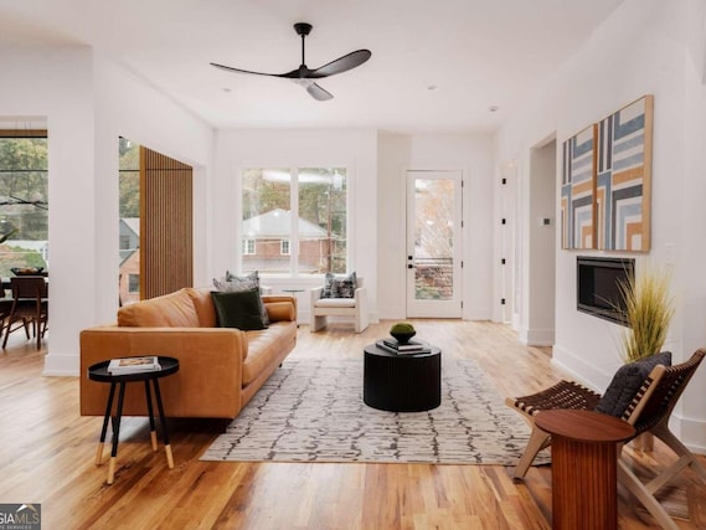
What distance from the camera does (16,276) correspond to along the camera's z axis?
246 inches

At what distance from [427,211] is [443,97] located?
2.39 metres

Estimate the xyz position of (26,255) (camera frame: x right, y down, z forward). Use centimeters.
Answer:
(-525, -16, 824)

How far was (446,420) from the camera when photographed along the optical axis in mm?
3394

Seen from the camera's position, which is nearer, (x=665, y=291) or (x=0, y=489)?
(x=0, y=489)

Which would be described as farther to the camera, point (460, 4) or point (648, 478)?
point (460, 4)

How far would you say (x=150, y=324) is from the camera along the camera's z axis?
10.6 feet

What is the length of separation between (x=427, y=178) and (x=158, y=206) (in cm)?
425

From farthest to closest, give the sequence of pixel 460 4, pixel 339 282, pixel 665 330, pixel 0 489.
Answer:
1. pixel 339 282
2. pixel 460 4
3. pixel 665 330
4. pixel 0 489

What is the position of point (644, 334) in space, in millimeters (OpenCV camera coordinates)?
(1639, 391, 2837)

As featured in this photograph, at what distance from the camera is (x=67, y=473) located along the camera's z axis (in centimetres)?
262

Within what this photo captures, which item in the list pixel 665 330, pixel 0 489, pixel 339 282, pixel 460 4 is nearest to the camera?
pixel 0 489

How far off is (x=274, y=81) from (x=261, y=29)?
1301mm

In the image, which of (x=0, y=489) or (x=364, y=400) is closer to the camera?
(x=0, y=489)

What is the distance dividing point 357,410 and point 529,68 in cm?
377

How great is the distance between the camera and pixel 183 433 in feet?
10.5

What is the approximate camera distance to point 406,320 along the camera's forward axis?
8069 millimetres

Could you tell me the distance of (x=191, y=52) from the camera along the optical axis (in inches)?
188

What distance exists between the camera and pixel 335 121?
24.1 feet

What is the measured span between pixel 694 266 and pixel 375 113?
4.82 metres

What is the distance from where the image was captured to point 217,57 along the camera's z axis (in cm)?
489

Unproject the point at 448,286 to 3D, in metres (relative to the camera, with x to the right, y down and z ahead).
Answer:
(1.55, 0.34, 8.22)

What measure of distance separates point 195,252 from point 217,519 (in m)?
5.92
